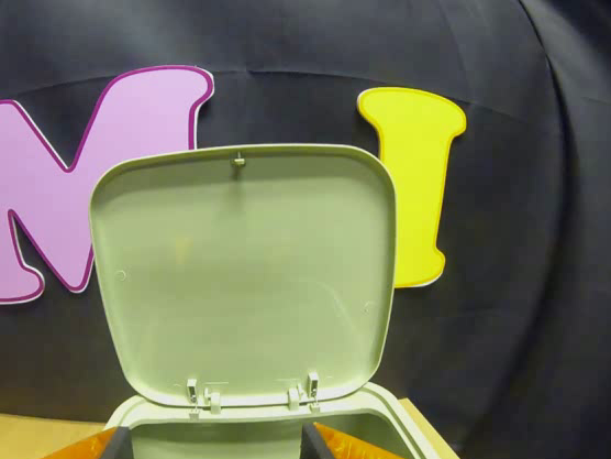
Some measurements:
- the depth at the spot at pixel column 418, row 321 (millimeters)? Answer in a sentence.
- The distance from the camera to the spot at pixel column 418, row 321 is 517 millimeters.
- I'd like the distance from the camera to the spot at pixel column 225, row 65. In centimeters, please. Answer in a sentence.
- The spot at pixel column 225, row 65 appears at a camera distance of 36.2 centimeters.
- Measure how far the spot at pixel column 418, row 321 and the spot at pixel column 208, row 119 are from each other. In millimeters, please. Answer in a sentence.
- The distance separating the spot at pixel column 418, row 321 and the spot at pixel column 208, row 119 is roughly 434 millimeters.
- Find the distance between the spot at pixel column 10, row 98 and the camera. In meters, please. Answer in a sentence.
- The distance from the camera to the spot at pixel column 10, row 98 is 0.289 meters.
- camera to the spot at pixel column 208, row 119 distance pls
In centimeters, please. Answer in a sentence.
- The spot at pixel column 208, row 119 appears at a camera distance of 37.0 centimeters.
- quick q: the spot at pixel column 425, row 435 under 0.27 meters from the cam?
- Nope
